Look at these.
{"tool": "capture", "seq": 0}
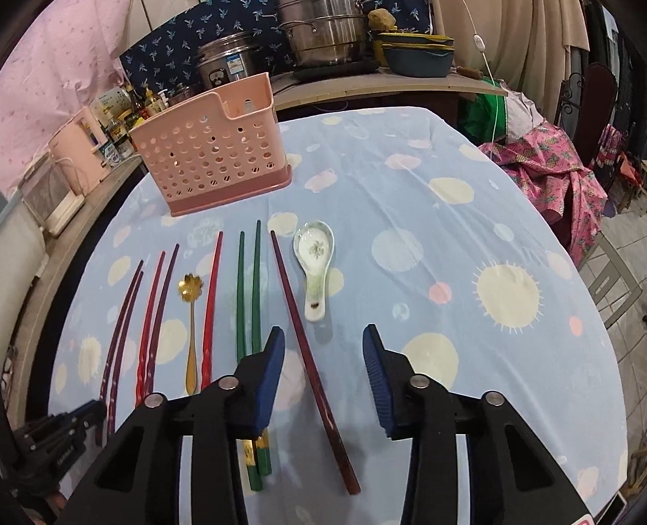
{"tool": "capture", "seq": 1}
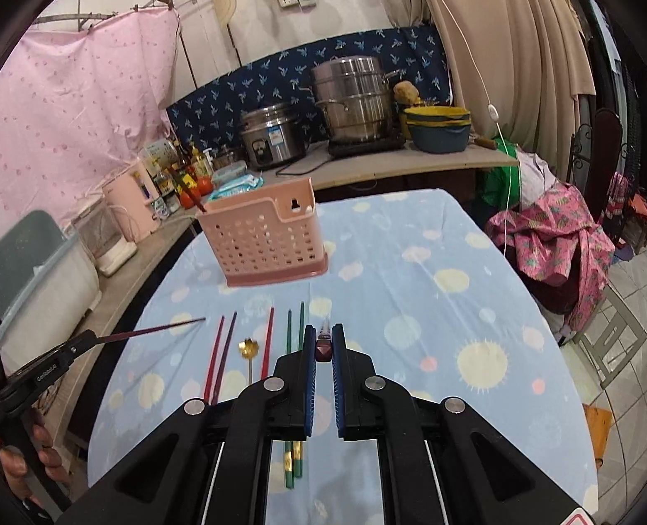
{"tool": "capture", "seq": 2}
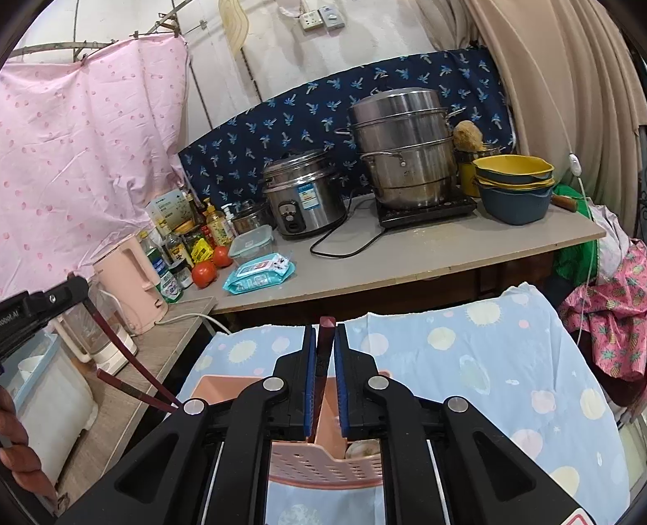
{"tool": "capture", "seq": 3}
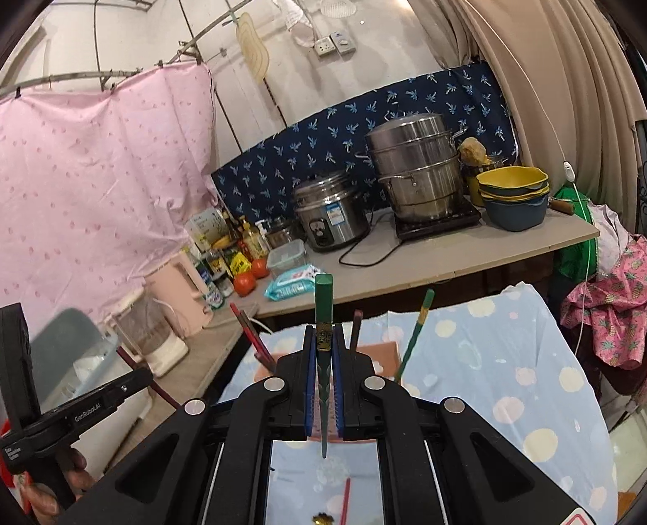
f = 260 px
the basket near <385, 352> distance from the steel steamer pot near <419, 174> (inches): 21.8
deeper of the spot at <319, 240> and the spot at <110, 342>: spot at <319, 240>
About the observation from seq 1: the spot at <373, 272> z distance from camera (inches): 15.5
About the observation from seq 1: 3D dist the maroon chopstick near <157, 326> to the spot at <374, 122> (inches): 34.5
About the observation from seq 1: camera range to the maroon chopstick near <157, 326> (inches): 15.6
